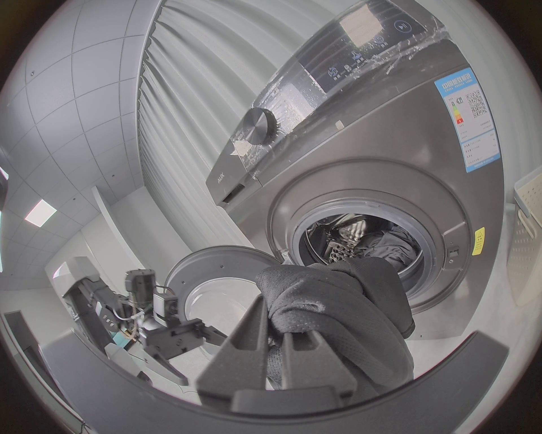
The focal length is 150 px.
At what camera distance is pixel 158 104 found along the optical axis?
1.086 metres

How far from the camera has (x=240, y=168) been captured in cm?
28.8

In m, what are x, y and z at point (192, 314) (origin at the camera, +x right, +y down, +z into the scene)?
(-0.232, 0.290, 0.350)

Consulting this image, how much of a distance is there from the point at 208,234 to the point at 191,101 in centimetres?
173.7

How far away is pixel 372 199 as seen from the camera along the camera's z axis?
0.632 ft

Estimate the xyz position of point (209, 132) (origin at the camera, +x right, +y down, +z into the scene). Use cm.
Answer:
(-45.5, -62.2, 94.1)

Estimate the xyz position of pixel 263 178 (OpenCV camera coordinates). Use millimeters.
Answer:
(-16, -73, 277)

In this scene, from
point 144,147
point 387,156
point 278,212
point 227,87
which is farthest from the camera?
point 144,147

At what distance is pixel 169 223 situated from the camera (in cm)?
336.5

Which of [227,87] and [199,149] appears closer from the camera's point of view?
[227,87]

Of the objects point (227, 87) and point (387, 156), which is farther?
point (227, 87)

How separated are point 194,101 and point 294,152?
1170 millimetres

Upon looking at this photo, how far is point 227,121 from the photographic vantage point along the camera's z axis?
0.811 m

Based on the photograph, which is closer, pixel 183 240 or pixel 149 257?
pixel 149 257

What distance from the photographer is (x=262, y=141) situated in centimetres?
20.9

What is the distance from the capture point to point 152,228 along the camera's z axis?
3.066 m

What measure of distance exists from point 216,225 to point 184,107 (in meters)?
1.315

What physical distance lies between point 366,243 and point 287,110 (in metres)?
0.477

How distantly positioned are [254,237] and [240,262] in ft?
0.303

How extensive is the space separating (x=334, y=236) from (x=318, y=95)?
0.610 m

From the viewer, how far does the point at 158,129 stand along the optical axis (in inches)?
52.52

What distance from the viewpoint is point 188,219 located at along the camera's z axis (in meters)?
2.287

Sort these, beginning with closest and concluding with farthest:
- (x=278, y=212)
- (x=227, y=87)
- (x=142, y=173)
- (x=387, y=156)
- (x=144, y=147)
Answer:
(x=387, y=156), (x=278, y=212), (x=227, y=87), (x=144, y=147), (x=142, y=173)
